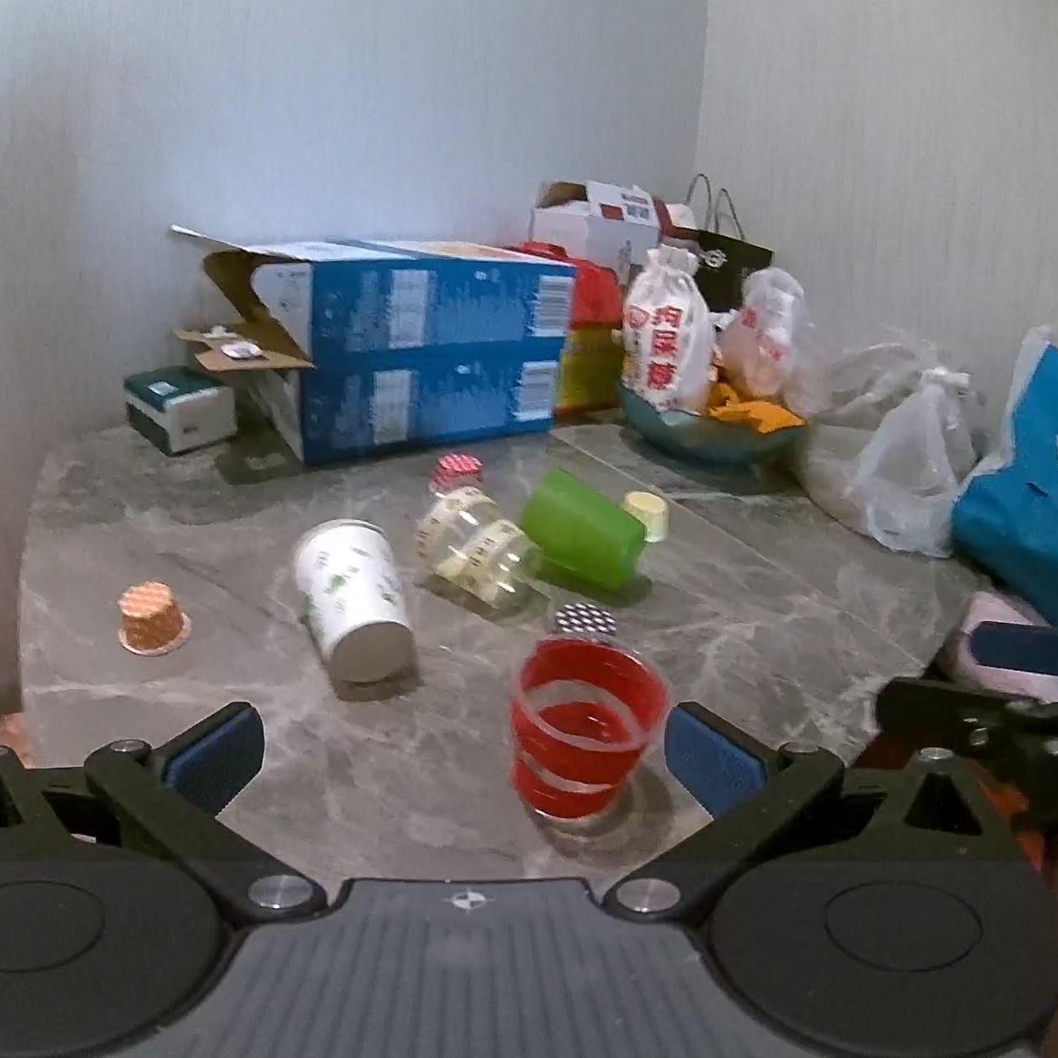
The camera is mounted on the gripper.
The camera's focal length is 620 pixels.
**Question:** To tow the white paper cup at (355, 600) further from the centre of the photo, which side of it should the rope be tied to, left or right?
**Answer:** left

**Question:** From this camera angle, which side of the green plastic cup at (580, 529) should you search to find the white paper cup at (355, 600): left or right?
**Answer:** left

